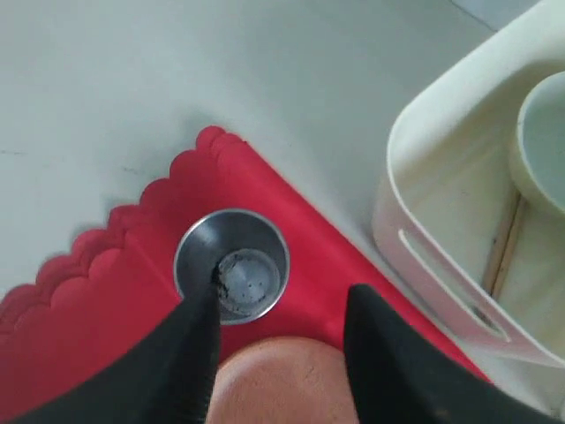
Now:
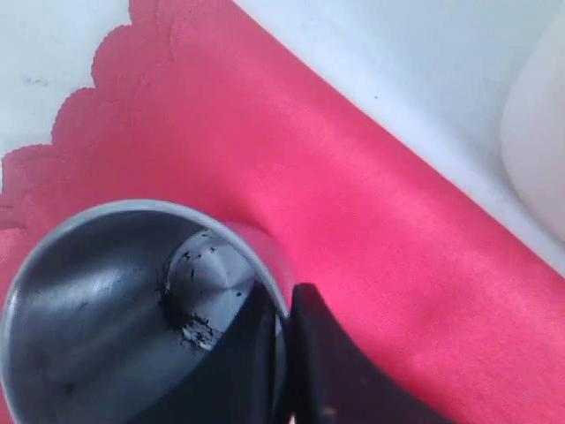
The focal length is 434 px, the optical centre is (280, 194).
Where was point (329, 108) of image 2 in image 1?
[295, 201]
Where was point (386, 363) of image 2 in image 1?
[314, 326]
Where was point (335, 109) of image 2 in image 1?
[297, 201]
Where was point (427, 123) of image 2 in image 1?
[341, 212]
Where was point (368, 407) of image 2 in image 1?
on the gripper
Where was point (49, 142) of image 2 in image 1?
[139, 205]
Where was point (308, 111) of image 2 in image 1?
[284, 202]
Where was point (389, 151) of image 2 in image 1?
[322, 224]
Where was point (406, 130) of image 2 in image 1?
[331, 215]
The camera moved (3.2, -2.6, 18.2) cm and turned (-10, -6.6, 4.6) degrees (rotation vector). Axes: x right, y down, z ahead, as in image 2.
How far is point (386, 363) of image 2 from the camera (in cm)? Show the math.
Same point in image 1: (314, 326)
Lens distortion: small
Corrected for the turn = (314, 326) rotated by (10, 6.6, -4.6) degrees = (370, 243)
Parallax in y = 243 - 363 = -120 px
Pixels from centre = 243 - 194 = 49 px
Depth = (focal length * move down - pixels from centre * move ahead) / parallax = (434 * (-2.6) - 49 * 18.2) / (-120) = (-1128.4 - 891.8) / (-120) = -2020.2 / (-120) = 16.8 cm
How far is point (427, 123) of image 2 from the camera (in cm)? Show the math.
Same point in image 1: (341, 212)
Lens distortion: small
Corrected for the turn = (341, 212) rotated by (10, 6.6, -4.6) degrees = (392, 128)
Parallax in x = 392 - 427 = -35 px
Pixels from centre = 392 - 280 = 112 px
Depth = (focal length * move right - pixels from centre * move ahead) / parallax = (434 * 3.2 - 112 * 18.2) / (-35) = (1388.8 - 2038.4) / (-35) = -649.6 / (-35) = 18.6 cm
